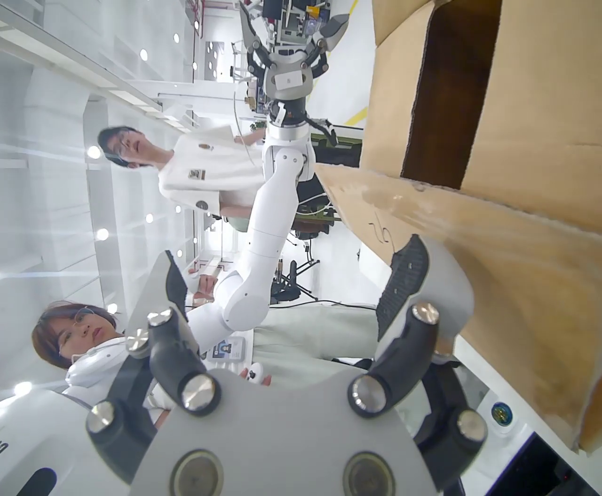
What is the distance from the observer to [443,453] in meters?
0.054

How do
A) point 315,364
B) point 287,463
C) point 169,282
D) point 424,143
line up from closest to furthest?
point 287,463 → point 169,282 → point 424,143 → point 315,364

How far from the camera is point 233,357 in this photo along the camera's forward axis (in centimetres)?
66.6

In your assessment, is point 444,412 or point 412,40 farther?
point 412,40

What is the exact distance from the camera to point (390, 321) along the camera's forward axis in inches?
3.12

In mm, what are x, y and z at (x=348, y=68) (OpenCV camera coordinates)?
(622, -1936, 2421)

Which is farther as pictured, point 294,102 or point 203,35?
point 203,35

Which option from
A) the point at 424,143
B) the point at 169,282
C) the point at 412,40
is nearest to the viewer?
the point at 169,282

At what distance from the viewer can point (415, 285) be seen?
8.0cm

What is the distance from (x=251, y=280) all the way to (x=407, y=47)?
0.391 metres

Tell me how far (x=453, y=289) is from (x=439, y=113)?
24.9 centimetres

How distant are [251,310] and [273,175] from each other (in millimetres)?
262

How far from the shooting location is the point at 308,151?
408 mm

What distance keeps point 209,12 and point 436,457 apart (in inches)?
305.81

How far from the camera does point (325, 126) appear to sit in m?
0.392

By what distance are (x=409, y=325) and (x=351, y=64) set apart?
10.086ft

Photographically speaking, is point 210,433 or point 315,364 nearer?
point 210,433

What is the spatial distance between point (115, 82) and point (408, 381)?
5.181 meters

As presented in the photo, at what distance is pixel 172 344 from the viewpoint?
0.068m

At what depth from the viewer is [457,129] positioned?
9.67 inches

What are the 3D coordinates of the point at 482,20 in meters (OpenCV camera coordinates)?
(0.158, -0.183, 0.160)

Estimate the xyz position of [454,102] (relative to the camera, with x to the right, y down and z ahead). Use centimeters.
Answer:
(17.9, -15.3, 23.3)

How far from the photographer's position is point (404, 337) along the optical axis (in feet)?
0.222
